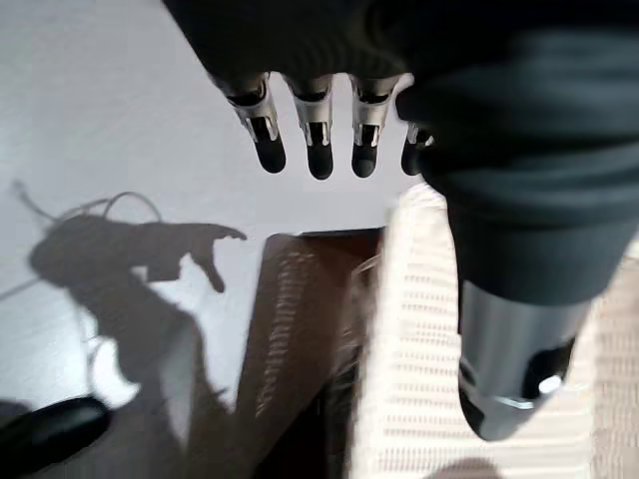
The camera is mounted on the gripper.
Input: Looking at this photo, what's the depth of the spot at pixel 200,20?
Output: 6.9 cm, roughly.
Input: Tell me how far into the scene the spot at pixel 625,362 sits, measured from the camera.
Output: It's 31.8 cm away.
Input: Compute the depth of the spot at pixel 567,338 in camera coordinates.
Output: 6.9 cm.
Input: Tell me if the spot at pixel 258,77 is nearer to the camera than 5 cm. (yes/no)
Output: No.
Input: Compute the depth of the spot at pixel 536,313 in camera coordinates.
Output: Looks like 6.5 cm.
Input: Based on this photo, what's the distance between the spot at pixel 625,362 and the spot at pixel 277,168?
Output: About 39.7 cm apart.
